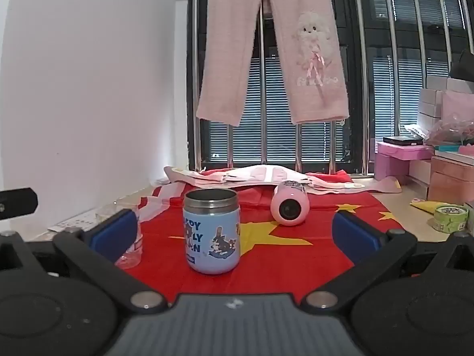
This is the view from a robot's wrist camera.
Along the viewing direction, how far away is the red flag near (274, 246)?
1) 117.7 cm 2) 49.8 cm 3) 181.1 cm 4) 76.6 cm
2
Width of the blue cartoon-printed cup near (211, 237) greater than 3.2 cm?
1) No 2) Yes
2
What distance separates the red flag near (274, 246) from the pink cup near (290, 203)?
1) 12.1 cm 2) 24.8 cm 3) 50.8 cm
1
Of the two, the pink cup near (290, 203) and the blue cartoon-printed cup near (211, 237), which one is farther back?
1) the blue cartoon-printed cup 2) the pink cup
2
